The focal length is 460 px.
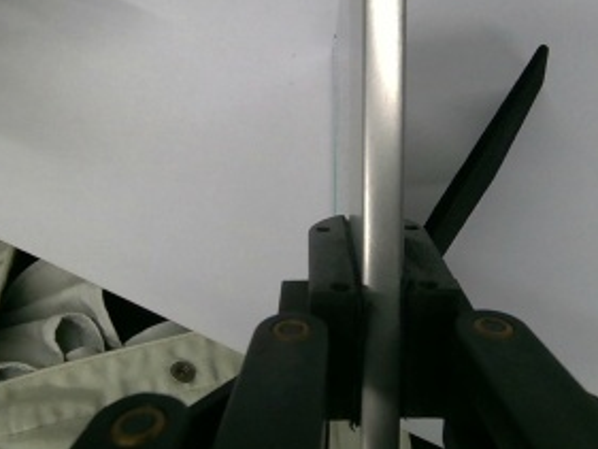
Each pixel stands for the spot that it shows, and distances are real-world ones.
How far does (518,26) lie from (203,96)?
153mm

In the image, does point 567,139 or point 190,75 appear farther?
point 190,75

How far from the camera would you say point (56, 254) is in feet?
0.907

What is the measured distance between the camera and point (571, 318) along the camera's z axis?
0.208 m

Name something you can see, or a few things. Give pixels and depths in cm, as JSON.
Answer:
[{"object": "black stand leg", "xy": [490, 147], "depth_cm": 20.0}]

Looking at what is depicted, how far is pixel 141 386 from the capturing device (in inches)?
13.14

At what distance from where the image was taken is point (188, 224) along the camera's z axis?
0.824 feet

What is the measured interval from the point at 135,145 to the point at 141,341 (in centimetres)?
15.8

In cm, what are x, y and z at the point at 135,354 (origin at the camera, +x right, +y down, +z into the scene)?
(-11.7, 9.3, 33.9)

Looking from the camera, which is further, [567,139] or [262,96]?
[262,96]

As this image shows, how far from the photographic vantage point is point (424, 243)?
0.092 meters

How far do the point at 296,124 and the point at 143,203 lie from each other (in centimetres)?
9.6

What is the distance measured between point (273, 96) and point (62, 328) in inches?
10.26

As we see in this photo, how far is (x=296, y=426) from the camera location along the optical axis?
2.05 inches

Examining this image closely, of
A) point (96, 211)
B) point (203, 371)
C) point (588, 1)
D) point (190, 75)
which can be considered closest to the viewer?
point (588, 1)

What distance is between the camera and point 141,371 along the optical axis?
1.101 feet

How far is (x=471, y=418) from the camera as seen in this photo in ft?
0.222

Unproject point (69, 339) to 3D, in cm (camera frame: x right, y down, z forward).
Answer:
(-17.7, 8.9, 36.5)
